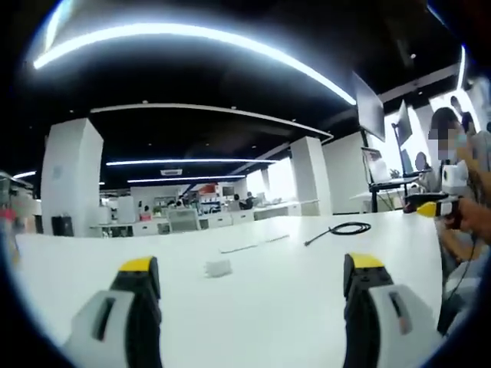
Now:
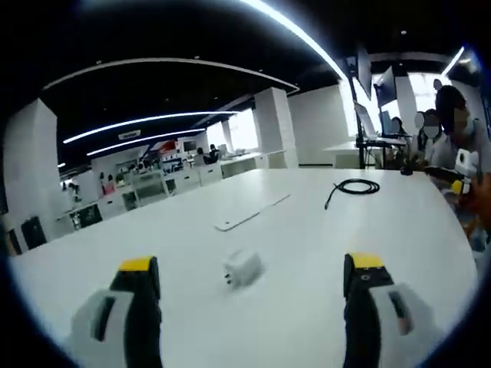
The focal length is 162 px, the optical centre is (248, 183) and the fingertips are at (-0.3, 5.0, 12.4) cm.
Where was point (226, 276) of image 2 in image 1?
[207, 270]
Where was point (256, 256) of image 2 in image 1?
[228, 261]
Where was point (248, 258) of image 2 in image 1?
[222, 260]
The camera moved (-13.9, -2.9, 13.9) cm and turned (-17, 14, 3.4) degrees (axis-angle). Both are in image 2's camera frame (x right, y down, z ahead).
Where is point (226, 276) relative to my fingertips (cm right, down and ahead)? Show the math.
Match in image 1: (207, 270)
Lens distortion: noticeable, but triangulation still works here
Without the rotation = (207, 270) rotated by (17, -14, -3.4) degrees = (172, 223)
Disparity in x = 172 - 226 = -54 px
Pixels from centre = 172 - 248 = -76 px
Depth = (focal length · move right - pixels from centre · move ahead) / disparity = (162 · (-13.9) - (-76) · 13.9) / (-54) = (-2251.8 - (-1056.4)) / (-54) = -1195.4 / (-54) = 22.1 cm
Right of the camera ≈ -3.4 cm
Down from the camera ≈ 14.6 cm
From the fingertips = (right, down, depth) - fingertips = (-3.4, 14.6, 22.1) - (-0.3, 5.0, 12.4) = (-3.1, 9.6, 9.7) cm
Is that point where the fingertips would close? no
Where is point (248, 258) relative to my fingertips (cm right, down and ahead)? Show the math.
Match in image 1: (222, 260)
Lens distortion: small
Without the rotation = (222, 260) rotated by (17, -14, -3.4) degrees = (186, 212)
Disparity in x = 186 - 248 = -62 px
Pixels from centre = 186 - 248 = -62 px
Depth = (focal length · move right - pixels from centre · move ahead) / disparity = (162 · (-13.9) - (-62) · 13.9) / (-62) = (-2251.8 - (-861.8)) / (-62) = -1390 / (-62) = 22.4 cm
Right of the camera ≈ 0.1 cm
Down from the camera ≈ 11.3 cm
From the fingertips = (right, down, depth) - fingertips = (0.1, 11.3, 22.4) - (-0.3, 5.0, 12.4) = (0.4, 6.3, 10.0) cm
Is that point where the fingertips would close? no
